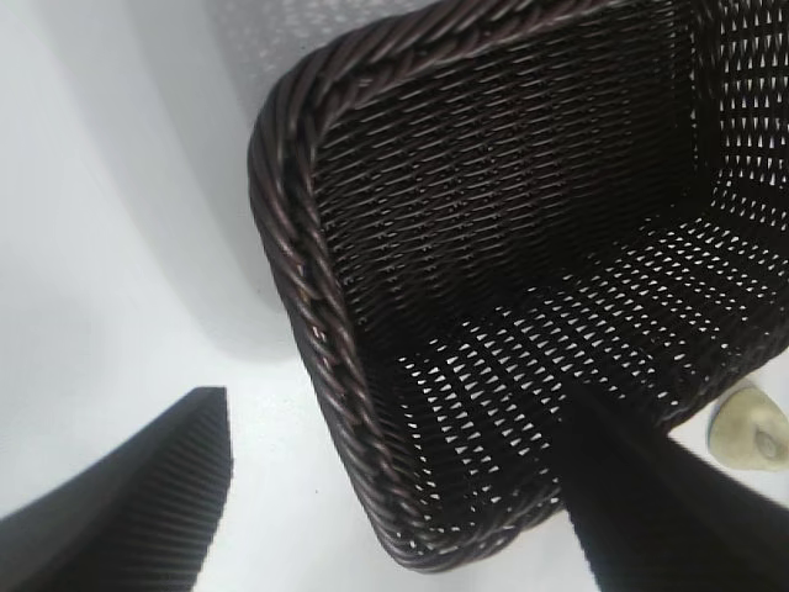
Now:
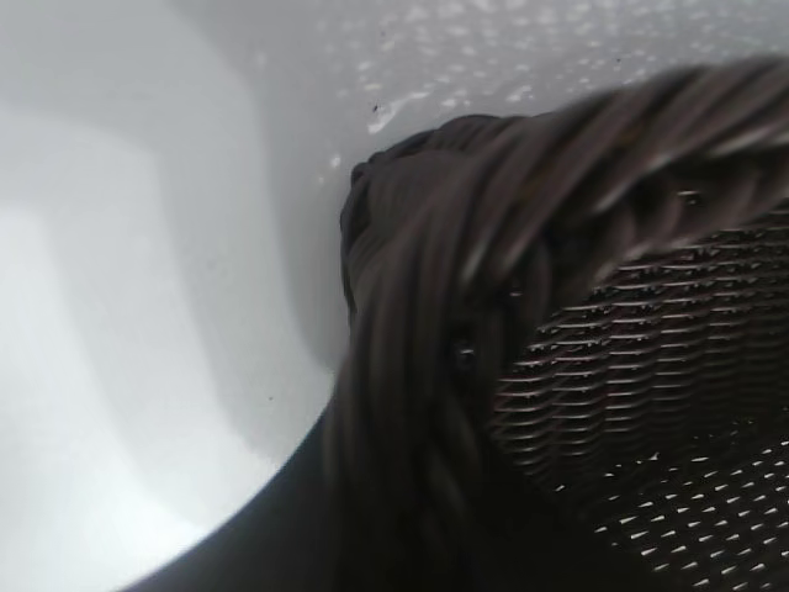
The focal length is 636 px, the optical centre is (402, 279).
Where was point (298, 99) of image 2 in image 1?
[259, 94]
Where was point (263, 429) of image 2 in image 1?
[258, 320]
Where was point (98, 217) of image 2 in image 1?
[141, 179]
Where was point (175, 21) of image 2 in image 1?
[180, 53]
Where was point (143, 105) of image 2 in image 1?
[164, 106]
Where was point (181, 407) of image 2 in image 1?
[203, 306]
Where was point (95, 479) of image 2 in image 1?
[151, 359]
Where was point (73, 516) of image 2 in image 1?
[138, 386]
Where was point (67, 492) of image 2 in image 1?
[133, 369]
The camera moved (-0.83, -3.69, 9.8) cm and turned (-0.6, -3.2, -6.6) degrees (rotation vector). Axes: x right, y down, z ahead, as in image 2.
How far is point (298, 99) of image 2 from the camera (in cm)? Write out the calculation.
Same point in image 1: (259, 94)
Lens distortion: small
Corrected for the turn = (259, 94) rotated by (0.6, 3.2, 6.6) degrees = (318, 76)
Parallax in y = 76 − 99 = -23 px
Pixels from centre = 76 − 279 = -203 px
Depth = (focal length × move down − pixels from centre × move ahead) / parallax = (636 × (-3.69) − (-203) × 9.8) / (-23) = (-2346.84 − (-1989.4)) / (-23) = -357.44 / (-23) = 15.5 cm
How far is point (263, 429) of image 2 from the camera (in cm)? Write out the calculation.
Same point in image 1: (258, 320)
Lens distortion: small
Corrected for the turn = (258, 320) rotated by (0.6, 3.2, 6.6) degrees = (292, 298)
Parallax in y = 298 − 429 = -131 px
Pixels from centre = 298 − 279 = 19 px
Depth = (focal length × move down − pixels from centre × move ahead) / parallax = (636 × (-3.69) − 19 × 9.8) / (-131) = (-2346.84 − 186.2) / (-131) = -2533.04 / (-131) = 19.3 cm
